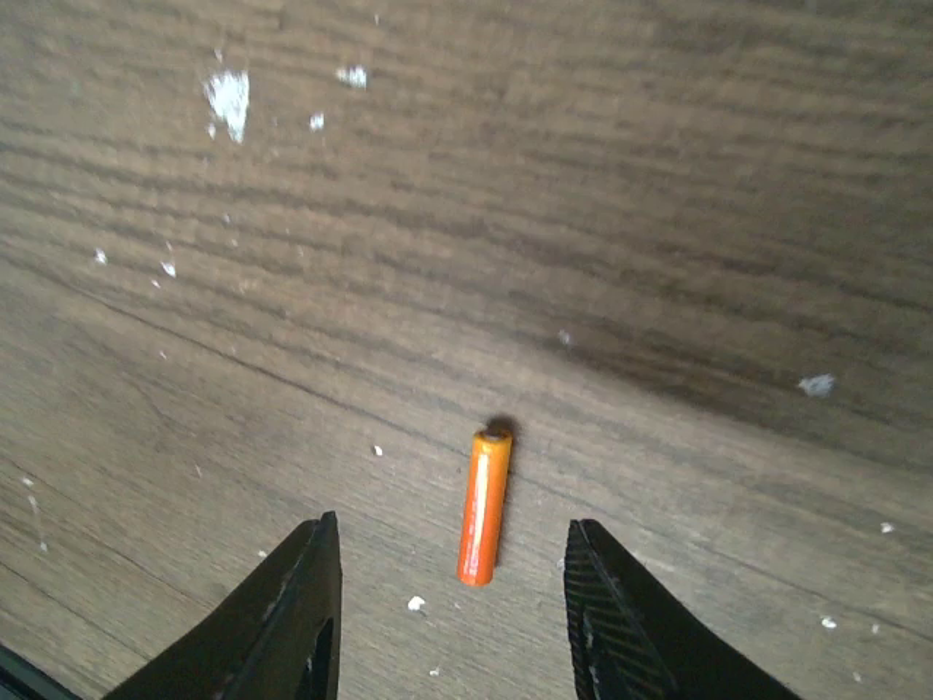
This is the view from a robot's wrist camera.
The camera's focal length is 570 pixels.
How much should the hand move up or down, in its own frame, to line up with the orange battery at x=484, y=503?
3 centimeters down
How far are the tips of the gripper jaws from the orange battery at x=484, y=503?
approx. 6 centimeters
